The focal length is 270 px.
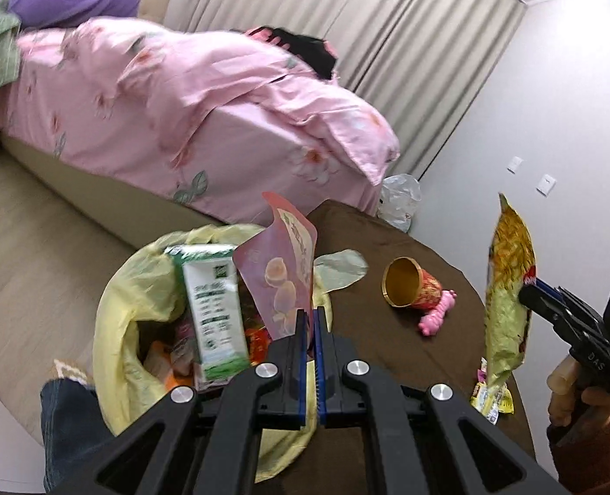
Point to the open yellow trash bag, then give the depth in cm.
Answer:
(123, 289), 19.5 cm

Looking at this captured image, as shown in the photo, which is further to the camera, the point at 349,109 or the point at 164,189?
the point at 164,189

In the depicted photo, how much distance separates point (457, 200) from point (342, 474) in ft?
5.611

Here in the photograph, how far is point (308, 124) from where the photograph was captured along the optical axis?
0.510m

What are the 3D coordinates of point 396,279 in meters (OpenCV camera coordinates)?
(0.132, 0.045, 0.370)

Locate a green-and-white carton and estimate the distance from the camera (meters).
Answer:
(212, 310), 0.264 meters

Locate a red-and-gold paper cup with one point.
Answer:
[412, 287]

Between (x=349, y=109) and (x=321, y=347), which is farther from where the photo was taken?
(x=349, y=109)

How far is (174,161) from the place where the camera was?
0.565 metres

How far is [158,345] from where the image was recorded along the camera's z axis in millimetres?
254

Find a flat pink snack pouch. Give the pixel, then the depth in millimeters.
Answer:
(282,262), 143 millimeters

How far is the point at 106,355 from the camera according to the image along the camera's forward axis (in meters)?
0.146

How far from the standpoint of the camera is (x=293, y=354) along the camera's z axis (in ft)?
0.291

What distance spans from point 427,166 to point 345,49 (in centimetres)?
124.3

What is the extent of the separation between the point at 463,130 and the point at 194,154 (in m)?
2.067

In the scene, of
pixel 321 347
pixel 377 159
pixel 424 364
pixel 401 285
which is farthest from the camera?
pixel 377 159

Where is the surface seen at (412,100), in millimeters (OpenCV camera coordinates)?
(888, -1231, 1862)

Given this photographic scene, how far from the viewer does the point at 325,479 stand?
0.491 ft

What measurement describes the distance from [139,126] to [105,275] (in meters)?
0.460

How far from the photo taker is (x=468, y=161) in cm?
152.4

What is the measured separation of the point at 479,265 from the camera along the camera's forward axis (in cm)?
107.3

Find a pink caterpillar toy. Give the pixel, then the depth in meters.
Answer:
[435,314], 0.363 meters

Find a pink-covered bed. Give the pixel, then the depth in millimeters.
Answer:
(179, 120), 459 millimeters
